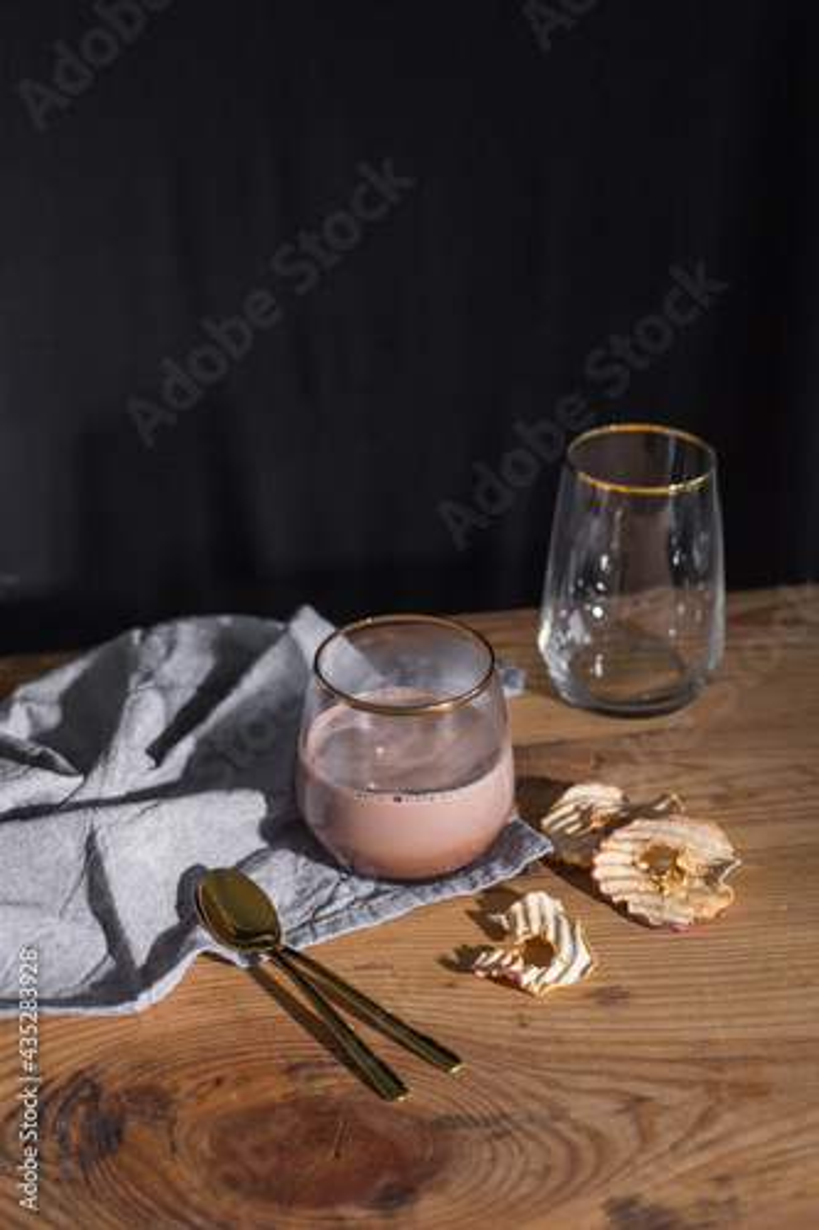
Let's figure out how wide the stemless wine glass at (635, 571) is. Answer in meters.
0.085
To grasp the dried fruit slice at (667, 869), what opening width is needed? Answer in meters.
0.057
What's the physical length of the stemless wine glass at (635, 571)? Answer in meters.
0.141
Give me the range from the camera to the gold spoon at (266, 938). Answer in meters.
0.879
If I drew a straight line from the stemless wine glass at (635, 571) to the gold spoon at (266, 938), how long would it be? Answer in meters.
0.279
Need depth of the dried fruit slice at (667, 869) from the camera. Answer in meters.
0.922
